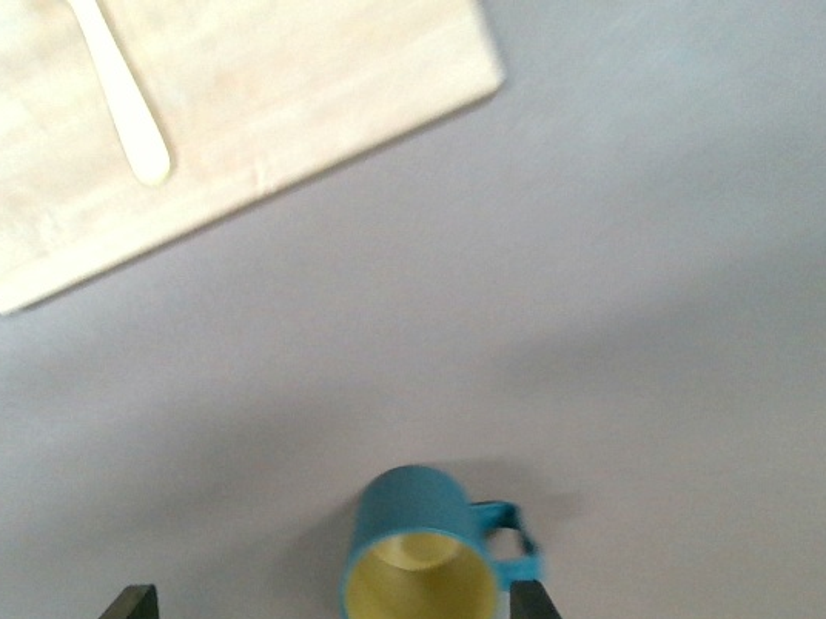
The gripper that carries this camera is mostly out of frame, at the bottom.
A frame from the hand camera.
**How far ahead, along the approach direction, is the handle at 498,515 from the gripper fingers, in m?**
about 0.202 metres

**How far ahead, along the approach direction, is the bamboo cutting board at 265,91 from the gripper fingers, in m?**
about 0.186 metres

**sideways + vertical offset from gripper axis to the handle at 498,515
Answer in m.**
0.089 metres right, then 0.053 metres down

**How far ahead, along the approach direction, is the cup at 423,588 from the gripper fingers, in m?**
about 0.189 metres

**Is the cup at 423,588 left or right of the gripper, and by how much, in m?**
0.041 metres right

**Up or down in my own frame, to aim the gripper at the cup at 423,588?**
down

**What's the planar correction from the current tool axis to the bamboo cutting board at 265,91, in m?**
0.048 metres left, then 0.194 metres up

